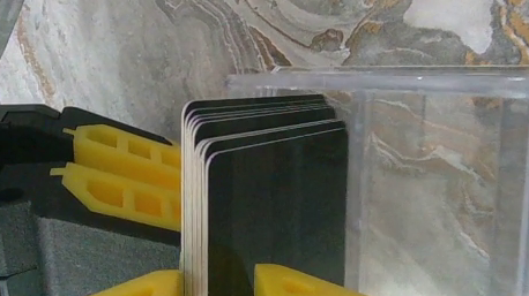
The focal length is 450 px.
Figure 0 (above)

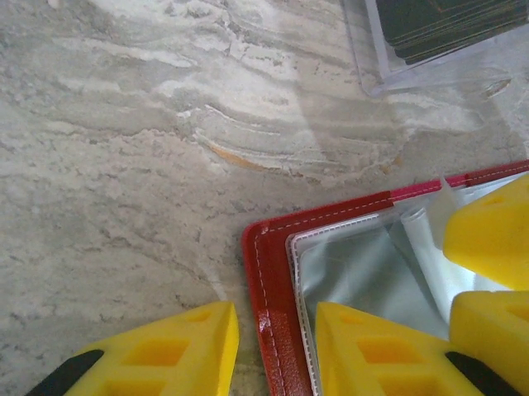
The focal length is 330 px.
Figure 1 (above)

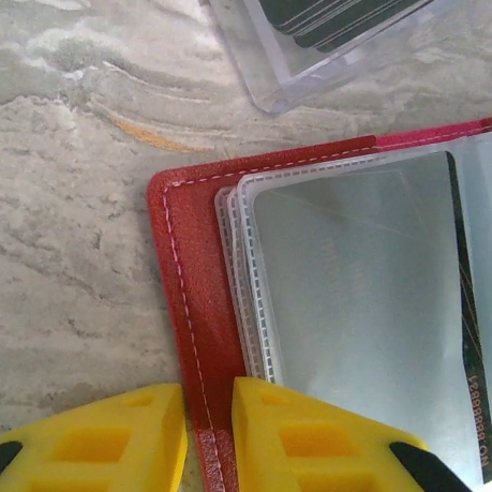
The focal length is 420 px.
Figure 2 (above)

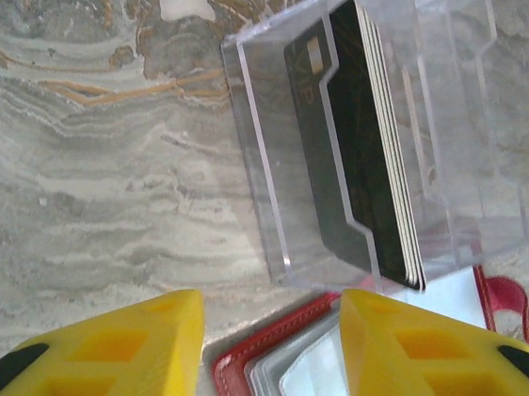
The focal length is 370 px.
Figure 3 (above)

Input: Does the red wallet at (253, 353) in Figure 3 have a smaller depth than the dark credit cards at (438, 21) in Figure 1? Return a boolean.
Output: False
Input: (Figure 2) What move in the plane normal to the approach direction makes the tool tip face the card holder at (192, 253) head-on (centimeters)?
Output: Left by 0.3 cm, up by 3.0 cm
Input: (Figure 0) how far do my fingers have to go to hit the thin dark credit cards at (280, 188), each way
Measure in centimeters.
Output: Right by 1.4 cm, up by 1.5 cm, forward by 1.4 cm
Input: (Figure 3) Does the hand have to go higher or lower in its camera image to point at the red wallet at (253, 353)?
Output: Down
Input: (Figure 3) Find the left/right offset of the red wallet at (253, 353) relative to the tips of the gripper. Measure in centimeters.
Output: Left by 0.7 cm
